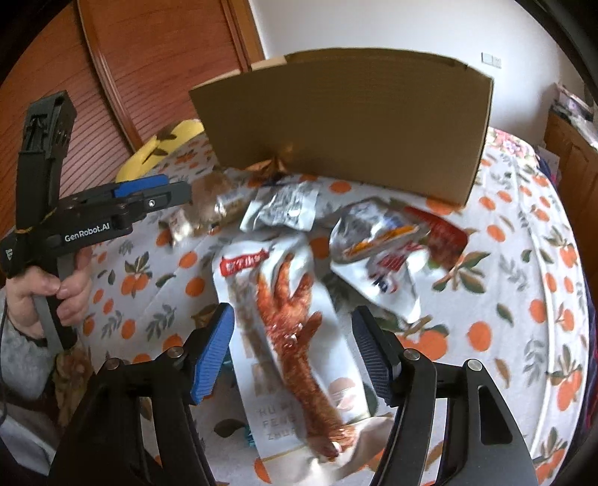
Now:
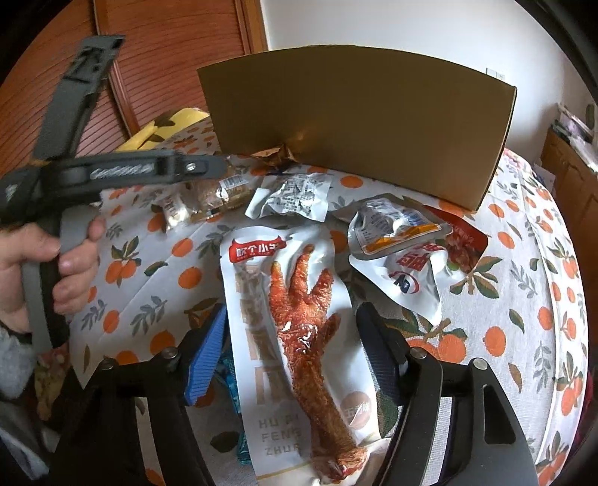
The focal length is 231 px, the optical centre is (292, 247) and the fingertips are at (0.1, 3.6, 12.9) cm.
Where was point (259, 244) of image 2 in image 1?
[246, 258]
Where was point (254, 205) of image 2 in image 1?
[247, 219]
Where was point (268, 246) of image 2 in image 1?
[253, 259]
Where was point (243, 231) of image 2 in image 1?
[232, 248]
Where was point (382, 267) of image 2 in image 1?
[363, 268]
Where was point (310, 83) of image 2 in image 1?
[293, 99]
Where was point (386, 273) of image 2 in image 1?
[366, 274]
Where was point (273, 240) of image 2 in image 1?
[257, 252]
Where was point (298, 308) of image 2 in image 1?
[282, 310]
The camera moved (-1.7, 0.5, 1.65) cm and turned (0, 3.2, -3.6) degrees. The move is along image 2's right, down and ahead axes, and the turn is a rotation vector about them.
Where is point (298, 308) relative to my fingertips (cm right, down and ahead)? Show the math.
Same point in image 1: (282, 310)
Lens distortion: small
With the camera's turn undone = (282, 310) rotated by (0, -3.2, 3.6) degrees = (265, 309)
Disparity in x = 265 - 298 = -33 px
Pixels from centre = 265 - 292 = -27 px
Depth = (focal length · move right - pixels from centre · move ahead) / disparity = (231 · (-1.7) - (-27) · 1.65) / (-33) = (-392.7 - (-44.55)) / (-33) = -348.15 / (-33) = 10.5 cm
Right of the camera = (x - centre x) · depth / focal length = (298 - 292) · 10.5 / 231 = 0.3 cm
Down from the camera = (y - centre y) · depth / focal length = (308 - 247) · 10.5 / 231 = 2.8 cm
From the fingertips = (right, down, depth) - fingertips = (0.3, 2.8, 10.5) - (0.1, 3.6, 12.9) = (0.2, -0.8, -2.4) cm
Is that point where the fingertips would close? maybe
